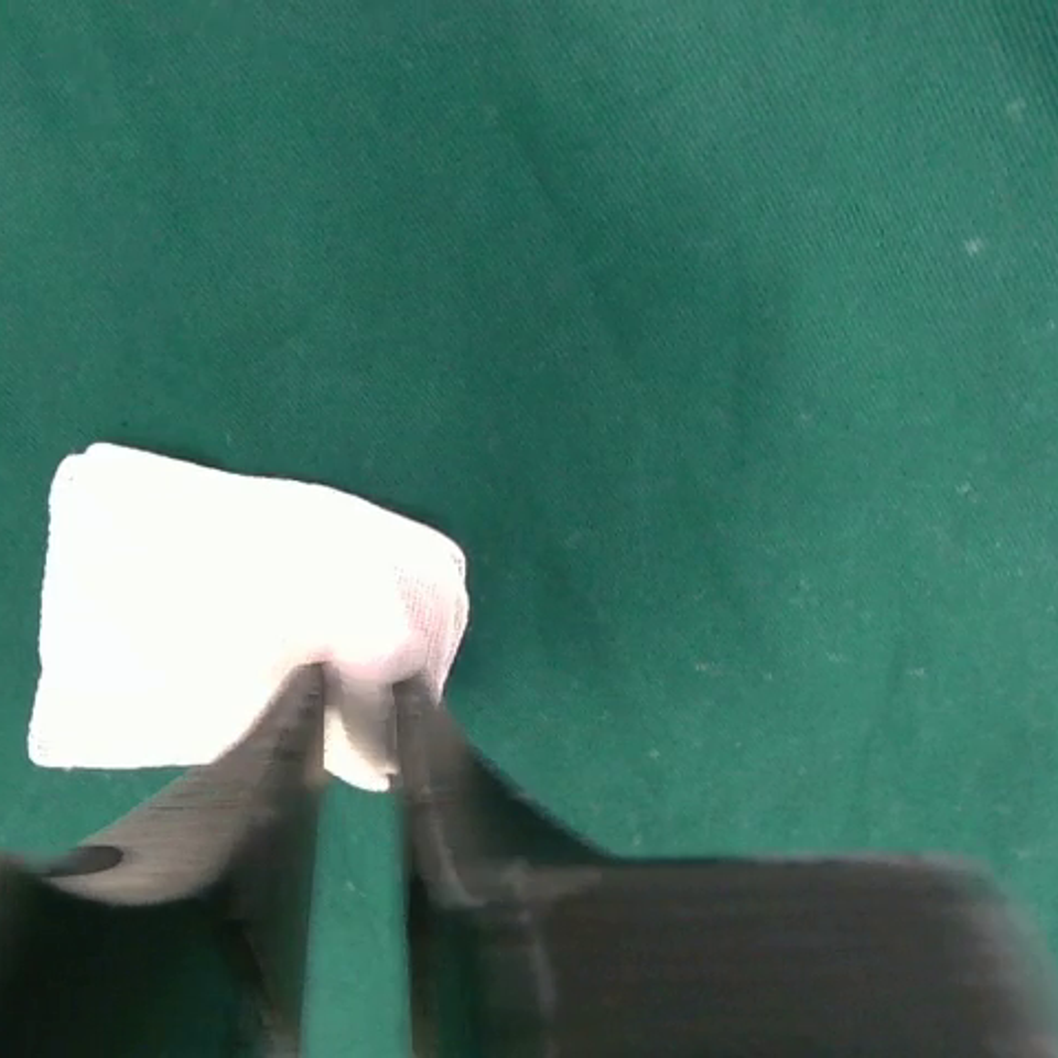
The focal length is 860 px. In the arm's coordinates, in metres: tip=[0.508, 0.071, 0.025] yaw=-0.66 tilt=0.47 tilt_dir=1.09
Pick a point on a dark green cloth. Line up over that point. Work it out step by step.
Dark green cloth: pixel (682, 331)
Where the gripper would land: (361, 677)
Offset right in the picture ≈ 0.048 m
Offset up in the picture ≈ 0.059 m
Picture right, in the arm's axes = (cos(yaw), sin(yaw)) = (cos(-0.66), sin(-0.66)) = (0.790, -0.613)
Picture up, in the arm's axes = (-sin(yaw), cos(yaw)) = (0.613, 0.790)
Move = offset right × picture right + offset up × picture up = 0.048 × (0.790, -0.613) + 0.059 × (0.613, 0.790) = (0.074, 0.017) m
Goal = tip + move = (0.508, 0.071) + (0.074, 0.017) = (0.582, 0.088) m
Distance to move = √(0.074² + 0.017²) = 0.076 m
Lined up before moving (within 0.02 m)? 0.076 ≥ 0.02, so no
